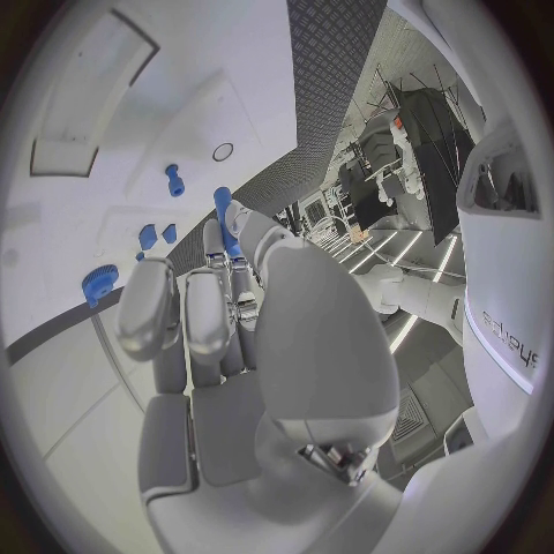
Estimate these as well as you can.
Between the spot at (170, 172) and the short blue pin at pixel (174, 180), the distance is 0.9 centimeters.
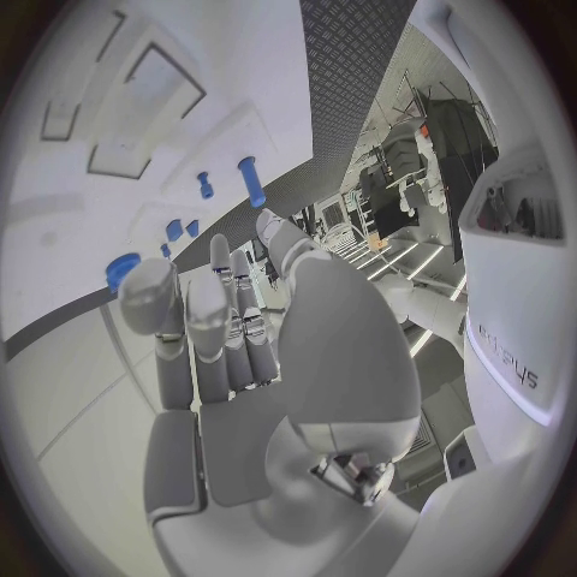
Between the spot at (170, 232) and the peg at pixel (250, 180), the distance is 12.6 centimeters.
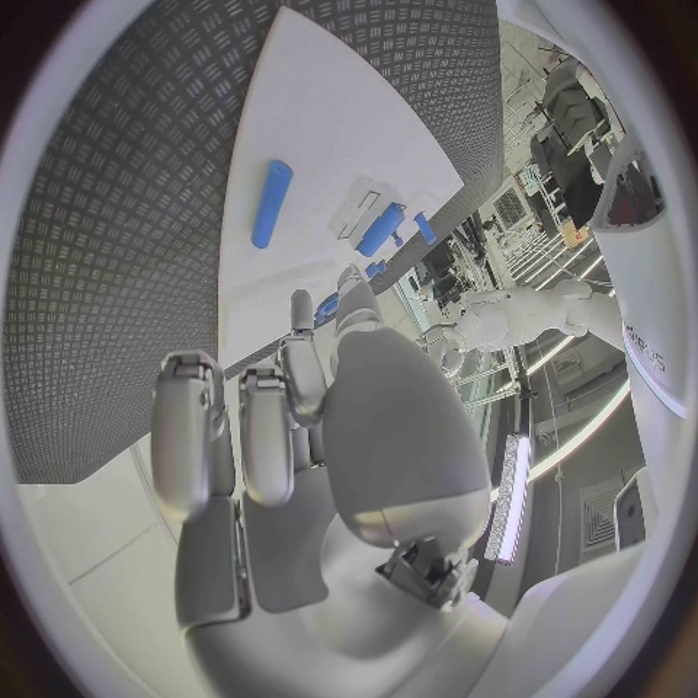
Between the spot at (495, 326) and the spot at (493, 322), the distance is 0.8 centimeters.
